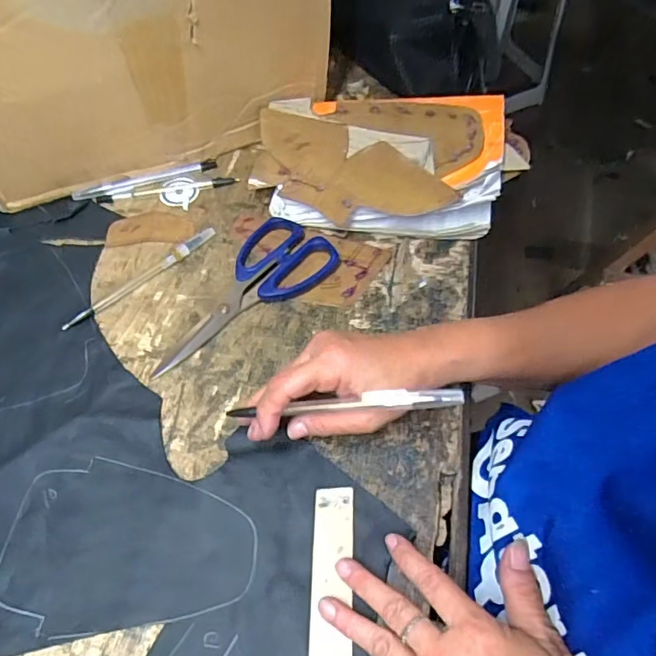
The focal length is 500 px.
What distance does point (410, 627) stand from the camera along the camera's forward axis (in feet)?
0.860

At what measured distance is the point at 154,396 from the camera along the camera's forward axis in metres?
0.373

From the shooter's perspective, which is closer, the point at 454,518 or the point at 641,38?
the point at 454,518

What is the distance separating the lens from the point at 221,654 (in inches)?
10.91

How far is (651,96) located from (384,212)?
1658 millimetres

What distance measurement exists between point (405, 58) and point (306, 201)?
9.25 inches

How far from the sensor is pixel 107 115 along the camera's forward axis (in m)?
0.431

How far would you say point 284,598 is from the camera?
0.297 meters

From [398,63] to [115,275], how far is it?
15.12 inches

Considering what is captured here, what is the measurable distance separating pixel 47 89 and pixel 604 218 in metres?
1.524

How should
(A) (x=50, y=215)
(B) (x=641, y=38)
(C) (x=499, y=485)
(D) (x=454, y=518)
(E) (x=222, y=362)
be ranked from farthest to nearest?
1. (B) (x=641, y=38)
2. (A) (x=50, y=215)
3. (E) (x=222, y=362)
4. (D) (x=454, y=518)
5. (C) (x=499, y=485)

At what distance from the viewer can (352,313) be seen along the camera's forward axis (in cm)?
42.0

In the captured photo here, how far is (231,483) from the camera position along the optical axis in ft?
1.086

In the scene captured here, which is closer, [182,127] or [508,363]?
[508,363]

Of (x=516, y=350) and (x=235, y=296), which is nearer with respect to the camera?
(x=516, y=350)

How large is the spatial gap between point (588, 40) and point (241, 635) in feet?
6.256

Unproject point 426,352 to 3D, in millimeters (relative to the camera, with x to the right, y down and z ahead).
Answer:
(62, 17, 327)

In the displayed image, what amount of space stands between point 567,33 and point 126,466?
1.830 m

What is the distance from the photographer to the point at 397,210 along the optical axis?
43.4cm

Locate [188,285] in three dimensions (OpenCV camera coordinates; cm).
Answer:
(-12.5, -3.6, 43.6)

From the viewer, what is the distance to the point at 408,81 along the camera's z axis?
1.925ft

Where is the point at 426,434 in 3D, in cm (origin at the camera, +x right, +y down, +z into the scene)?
(7.0, 7.8, 36.3)

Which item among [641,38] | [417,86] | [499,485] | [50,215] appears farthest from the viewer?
[641,38]
